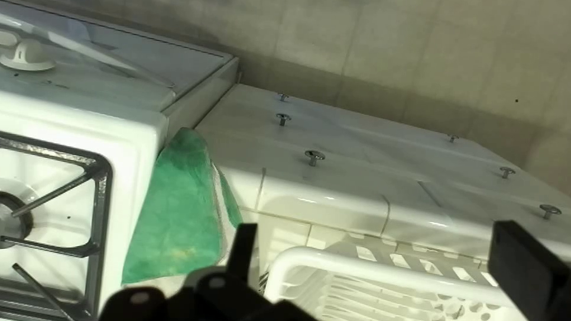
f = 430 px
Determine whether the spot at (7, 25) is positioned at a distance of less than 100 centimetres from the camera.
Yes
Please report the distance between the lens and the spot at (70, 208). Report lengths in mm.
552 millimetres
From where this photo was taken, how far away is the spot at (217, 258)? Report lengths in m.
0.515 metres
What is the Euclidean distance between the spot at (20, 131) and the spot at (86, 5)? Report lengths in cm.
98.3 centimetres
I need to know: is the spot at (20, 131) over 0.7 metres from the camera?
No
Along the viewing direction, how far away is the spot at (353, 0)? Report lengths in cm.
130.0 centimetres
